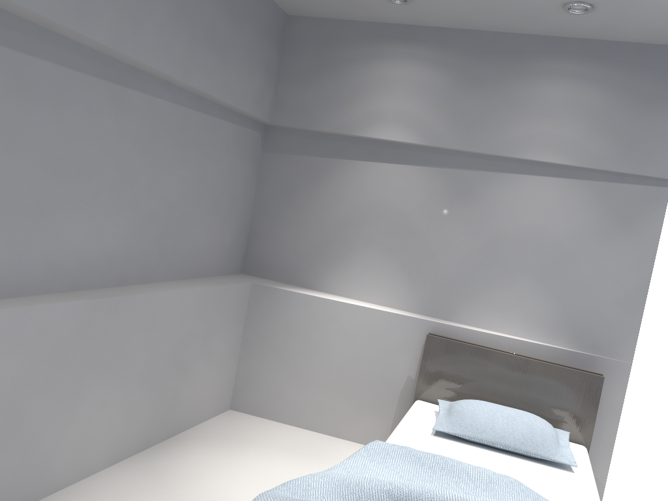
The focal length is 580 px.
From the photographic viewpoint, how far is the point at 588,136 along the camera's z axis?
345 cm

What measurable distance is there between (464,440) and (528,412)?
0.43 m

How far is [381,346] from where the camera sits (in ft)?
12.3

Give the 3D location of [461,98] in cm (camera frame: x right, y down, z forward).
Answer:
(81, -96, 366)

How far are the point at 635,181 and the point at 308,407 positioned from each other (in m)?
2.48

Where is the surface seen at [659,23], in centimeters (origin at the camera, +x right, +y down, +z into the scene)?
(171, -120, 305)

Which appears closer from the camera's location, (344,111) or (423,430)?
(423,430)

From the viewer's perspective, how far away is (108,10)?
240cm

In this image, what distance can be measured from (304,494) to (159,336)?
1.39 m

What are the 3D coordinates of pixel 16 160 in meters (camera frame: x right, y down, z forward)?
(-1.25, -0.36, 2.28)

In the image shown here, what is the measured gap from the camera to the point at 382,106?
12.5 feet

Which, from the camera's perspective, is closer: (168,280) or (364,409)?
(168,280)

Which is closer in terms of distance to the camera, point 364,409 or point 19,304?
point 19,304

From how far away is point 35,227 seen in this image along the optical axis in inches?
95.7

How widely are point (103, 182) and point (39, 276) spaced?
0.54 metres

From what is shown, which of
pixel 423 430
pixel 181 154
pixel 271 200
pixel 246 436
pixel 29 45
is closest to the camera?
pixel 29 45

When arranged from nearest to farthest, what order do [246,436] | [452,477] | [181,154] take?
[452,477] → [181,154] → [246,436]

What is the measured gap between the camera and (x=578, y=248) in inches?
139

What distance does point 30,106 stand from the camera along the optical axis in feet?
7.53

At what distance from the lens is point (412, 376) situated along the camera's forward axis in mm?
3719

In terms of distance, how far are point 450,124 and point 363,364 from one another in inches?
64.9

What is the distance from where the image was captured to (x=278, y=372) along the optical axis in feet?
12.8

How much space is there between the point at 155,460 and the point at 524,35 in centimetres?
327
